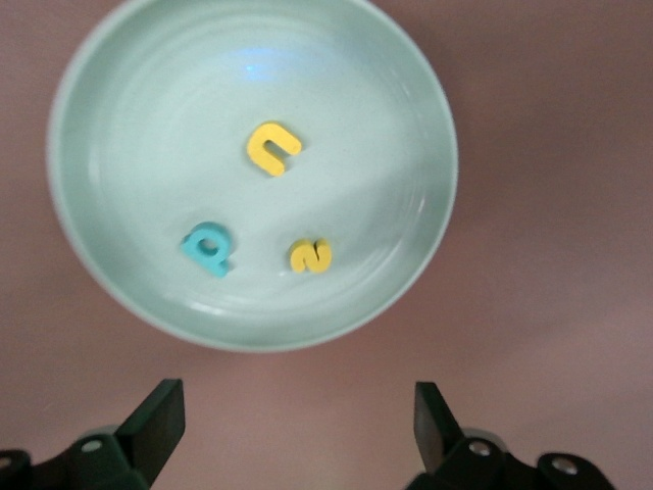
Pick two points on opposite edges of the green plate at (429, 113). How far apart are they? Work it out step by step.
Actual size ≈ 19.7 cm
Edges: (49, 176), (457, 176)
Size in the image = 457 − 49 = 408 px
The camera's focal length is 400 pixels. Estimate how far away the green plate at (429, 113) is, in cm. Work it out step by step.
Depth = focal length × actual size ÷ size in the image = 400 × 19.7 ÷ 408 = 19.3 cm
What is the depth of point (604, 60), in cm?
21.8
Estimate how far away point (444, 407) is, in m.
0.127
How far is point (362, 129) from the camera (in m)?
0.209
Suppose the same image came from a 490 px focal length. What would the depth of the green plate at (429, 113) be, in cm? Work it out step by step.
Depth = focal length × actual size ÷ size in the image = 490 × 19.7 ÷ 408 = 23.7 cm
